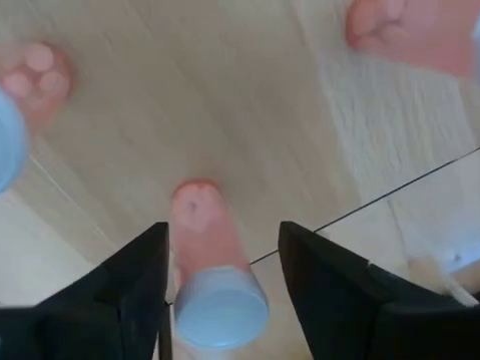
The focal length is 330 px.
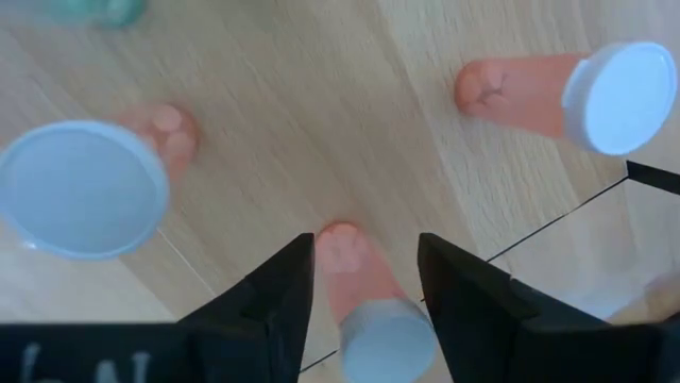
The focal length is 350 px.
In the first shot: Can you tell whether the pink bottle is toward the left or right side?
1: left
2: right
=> 2
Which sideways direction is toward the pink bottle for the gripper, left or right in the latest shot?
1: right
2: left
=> 1
